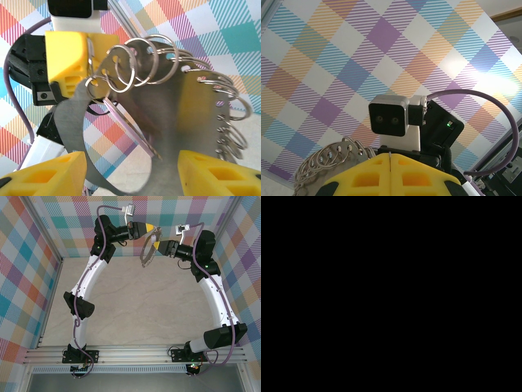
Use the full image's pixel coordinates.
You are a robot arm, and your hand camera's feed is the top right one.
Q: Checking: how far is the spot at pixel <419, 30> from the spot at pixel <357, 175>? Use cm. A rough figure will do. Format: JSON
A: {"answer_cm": 60}
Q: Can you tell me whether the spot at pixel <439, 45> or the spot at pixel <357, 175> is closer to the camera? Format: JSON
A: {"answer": "spot at pixel <357, 175>"}
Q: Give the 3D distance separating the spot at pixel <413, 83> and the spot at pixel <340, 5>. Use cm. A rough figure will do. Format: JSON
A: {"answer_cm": 36}
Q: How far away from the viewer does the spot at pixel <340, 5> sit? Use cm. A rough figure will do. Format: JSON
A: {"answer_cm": 54}
